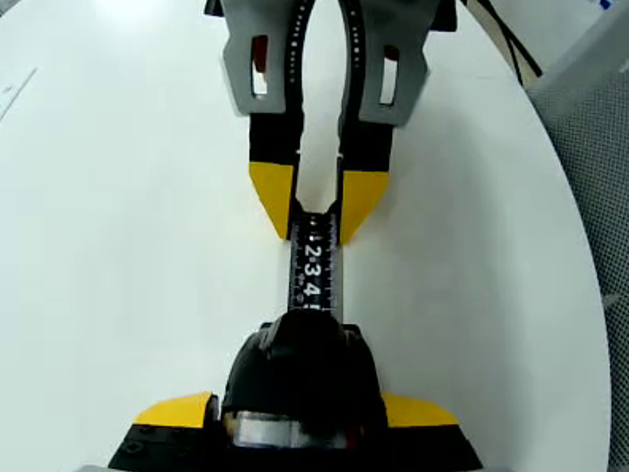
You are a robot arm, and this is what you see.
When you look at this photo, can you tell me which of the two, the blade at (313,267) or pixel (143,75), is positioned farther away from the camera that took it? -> pixel (143,75)
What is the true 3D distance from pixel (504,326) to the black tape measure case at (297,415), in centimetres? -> 13.8 centimetres
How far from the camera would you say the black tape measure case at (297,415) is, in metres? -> 0.073 metres
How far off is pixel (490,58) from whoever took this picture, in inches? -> 11.0 inches
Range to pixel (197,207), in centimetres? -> 18.6 centimetres
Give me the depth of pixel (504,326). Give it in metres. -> 0.158 metres
